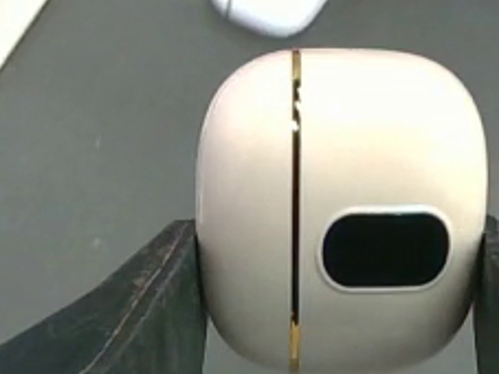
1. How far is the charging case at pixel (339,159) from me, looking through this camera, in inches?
4.8 inches from the camera.
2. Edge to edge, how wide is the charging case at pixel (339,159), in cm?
Just about 4.3 centimeters.
